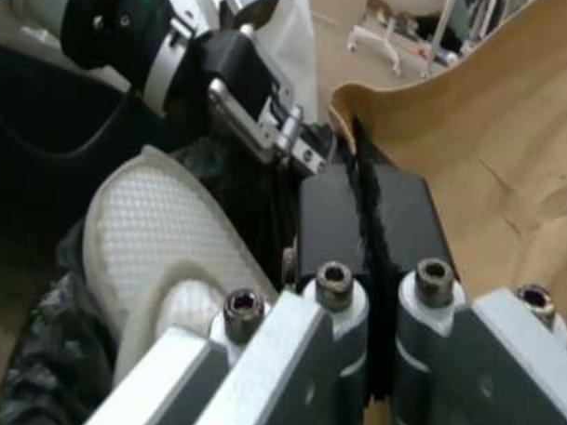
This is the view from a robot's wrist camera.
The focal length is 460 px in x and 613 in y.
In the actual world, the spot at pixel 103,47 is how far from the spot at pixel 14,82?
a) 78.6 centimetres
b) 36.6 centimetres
b
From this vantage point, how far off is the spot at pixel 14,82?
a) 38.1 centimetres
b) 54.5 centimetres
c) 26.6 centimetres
b
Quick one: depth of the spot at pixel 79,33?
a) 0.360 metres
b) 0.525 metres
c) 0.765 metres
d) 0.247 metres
d
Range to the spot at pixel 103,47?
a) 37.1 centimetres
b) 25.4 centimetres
b
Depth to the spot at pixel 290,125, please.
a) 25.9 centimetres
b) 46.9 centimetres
a
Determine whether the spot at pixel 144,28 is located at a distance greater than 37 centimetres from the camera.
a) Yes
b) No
b
